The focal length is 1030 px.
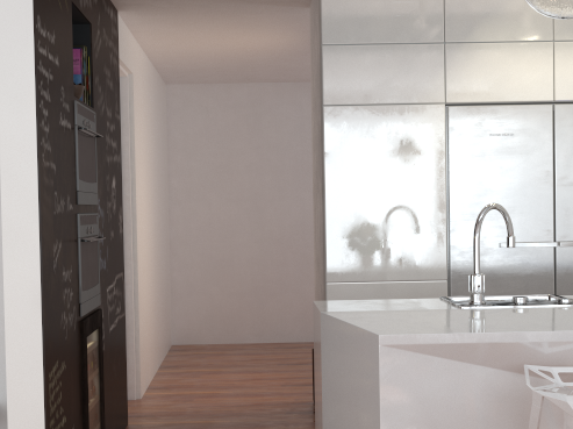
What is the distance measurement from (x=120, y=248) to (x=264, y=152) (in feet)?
13.1

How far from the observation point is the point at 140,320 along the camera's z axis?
7.13m

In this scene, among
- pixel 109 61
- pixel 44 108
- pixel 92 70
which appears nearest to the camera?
pixel 44 108

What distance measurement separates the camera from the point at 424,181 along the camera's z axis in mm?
5360

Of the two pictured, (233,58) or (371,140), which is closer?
(371,140)

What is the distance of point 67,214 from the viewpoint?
435 centimetres

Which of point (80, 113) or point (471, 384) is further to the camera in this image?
point (80, 113)

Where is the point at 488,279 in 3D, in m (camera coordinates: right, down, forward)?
(1.05, 0.34, 5.38)

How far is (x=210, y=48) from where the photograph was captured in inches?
305

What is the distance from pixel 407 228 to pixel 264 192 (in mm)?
4661

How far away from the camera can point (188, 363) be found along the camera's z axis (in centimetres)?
871

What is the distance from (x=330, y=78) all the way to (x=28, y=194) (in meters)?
2.05

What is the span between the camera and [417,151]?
5358 millimetres

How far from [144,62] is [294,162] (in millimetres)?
2453

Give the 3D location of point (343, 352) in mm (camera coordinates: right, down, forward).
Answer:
(205, 500, 3713)

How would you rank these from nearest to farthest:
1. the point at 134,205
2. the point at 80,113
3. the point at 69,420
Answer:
1. the point at 69,420
2. the point at 80,113
3. the point at 134,205

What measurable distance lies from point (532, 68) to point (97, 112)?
7.40 ft

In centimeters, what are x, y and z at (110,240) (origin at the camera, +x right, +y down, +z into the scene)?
(-97, 14, 568)

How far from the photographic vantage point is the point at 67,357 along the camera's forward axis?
4265 millimetres

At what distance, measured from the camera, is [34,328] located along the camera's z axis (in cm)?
379

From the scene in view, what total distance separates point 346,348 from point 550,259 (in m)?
2.08

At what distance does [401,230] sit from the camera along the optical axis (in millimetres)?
5357

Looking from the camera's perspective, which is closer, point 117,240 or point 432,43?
point 432,43
